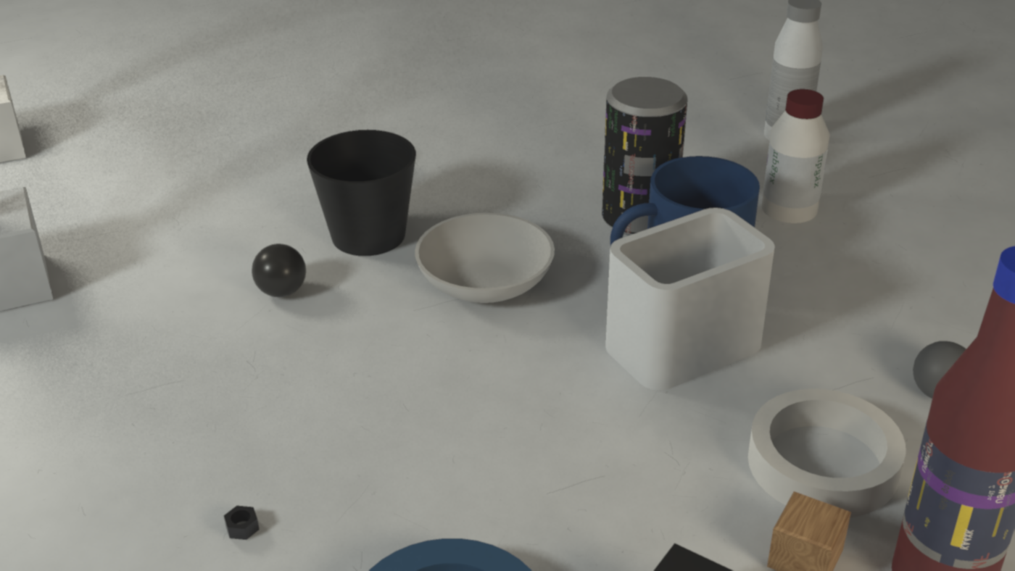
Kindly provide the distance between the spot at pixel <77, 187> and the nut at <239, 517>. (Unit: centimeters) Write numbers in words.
Forty-seven centimetres.
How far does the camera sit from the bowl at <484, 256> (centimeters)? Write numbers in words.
One hundred four centimetres.
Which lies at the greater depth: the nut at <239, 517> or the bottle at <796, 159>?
The bottle.
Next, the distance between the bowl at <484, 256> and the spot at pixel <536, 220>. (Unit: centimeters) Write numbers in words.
Eight centimetres.
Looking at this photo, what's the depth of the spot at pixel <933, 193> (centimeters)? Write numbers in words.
One hundred twelve centimetres.
